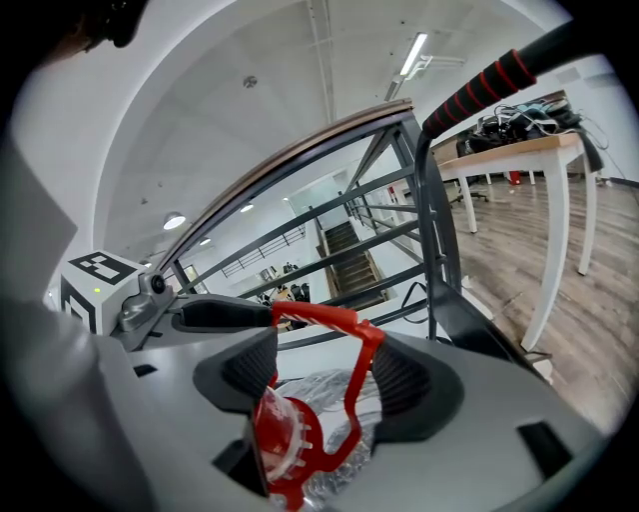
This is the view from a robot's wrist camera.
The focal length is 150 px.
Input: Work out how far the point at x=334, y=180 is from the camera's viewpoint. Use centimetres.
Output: about 648.5 cm
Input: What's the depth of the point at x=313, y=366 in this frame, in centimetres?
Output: about 70.2 cm
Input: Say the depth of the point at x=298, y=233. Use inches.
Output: about 280.7 in
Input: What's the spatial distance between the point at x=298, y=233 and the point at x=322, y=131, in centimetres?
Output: about 688.1 cm
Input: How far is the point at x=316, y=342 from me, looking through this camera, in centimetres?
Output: about 81.8 cm
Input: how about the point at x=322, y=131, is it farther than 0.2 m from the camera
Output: yes
